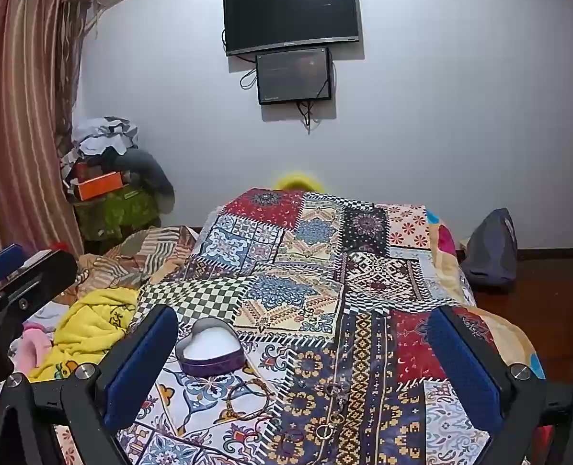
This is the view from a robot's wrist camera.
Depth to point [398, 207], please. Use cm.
Somewhere near 94.5 centimeters.

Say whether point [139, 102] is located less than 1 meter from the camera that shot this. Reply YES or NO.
NO.

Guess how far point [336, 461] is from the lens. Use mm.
About 242 millimeters from the camera.

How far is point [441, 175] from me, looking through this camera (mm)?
Roughly 1461 millimeters from the viewpoint.

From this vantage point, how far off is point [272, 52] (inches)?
Estimated at 53.8 inches.

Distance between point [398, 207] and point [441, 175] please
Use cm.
About 74.5 centimeters apart.

